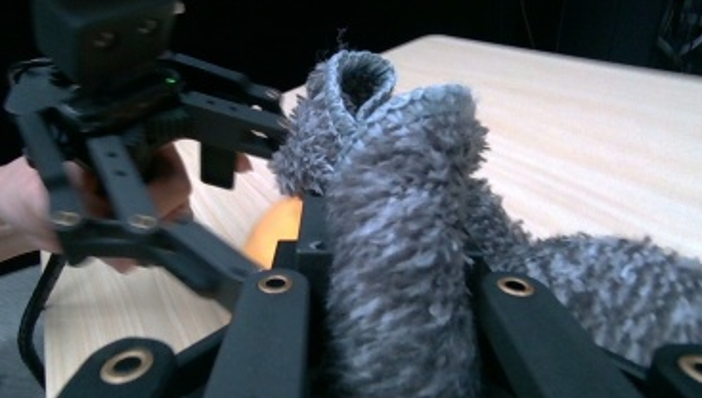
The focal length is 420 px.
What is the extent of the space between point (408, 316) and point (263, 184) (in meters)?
0.341

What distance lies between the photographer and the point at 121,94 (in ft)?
0.550

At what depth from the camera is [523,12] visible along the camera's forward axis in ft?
4.627

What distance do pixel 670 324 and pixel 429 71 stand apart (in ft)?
1.696

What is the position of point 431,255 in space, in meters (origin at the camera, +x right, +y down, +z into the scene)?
(0.013, 0.009, 0.070)

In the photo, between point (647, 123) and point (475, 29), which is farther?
point (475, 29)

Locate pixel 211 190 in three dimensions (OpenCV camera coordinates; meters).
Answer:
(-0.136, -0.008, 0.399)

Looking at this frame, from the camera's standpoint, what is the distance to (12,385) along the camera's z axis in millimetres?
1084

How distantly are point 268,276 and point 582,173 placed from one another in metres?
0.328

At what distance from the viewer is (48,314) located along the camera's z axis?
0.293 meters

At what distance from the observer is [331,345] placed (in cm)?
7.2

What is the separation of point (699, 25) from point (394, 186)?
6.264ft

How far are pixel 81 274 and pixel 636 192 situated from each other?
1.402 feet

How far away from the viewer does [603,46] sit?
1407 millimetres

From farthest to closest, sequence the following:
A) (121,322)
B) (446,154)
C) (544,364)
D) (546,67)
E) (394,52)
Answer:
(394,52) → (546,67) → (121,322) → (446,154) → (544,364)

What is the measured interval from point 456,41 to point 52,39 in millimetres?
602

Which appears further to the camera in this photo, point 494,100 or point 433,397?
point 494,100

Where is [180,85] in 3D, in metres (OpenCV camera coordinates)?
(-0.079, -0.053, 0.186)

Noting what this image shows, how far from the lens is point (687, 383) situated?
0.186ft

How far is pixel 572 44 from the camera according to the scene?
4.687ft

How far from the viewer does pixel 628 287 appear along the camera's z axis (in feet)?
0.293

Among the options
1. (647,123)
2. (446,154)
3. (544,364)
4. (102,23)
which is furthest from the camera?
(647,123)
